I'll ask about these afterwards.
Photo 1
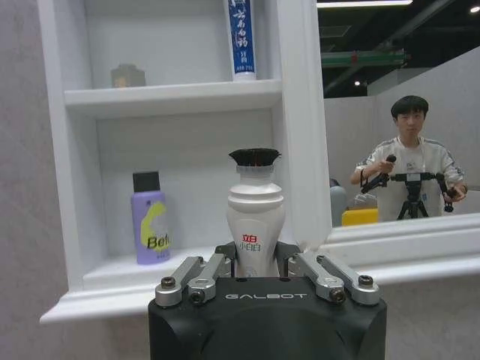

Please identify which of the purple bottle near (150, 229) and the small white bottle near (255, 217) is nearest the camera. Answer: The small white bottle
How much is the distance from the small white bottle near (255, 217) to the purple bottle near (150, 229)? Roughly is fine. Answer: 22 centimetres
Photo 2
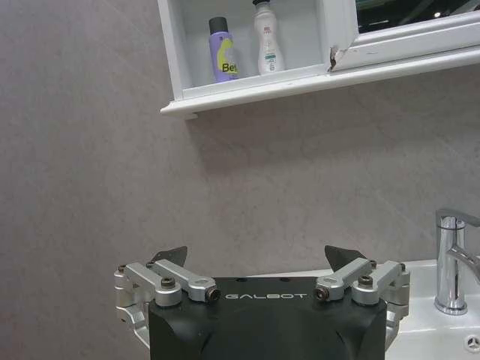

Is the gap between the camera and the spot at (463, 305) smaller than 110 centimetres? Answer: Yep
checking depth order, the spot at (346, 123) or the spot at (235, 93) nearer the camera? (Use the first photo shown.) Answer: The spot at (235, 93)
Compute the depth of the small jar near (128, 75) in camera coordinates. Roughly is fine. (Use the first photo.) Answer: 38 centimetres
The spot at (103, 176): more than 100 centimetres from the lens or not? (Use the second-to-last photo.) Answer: Nope
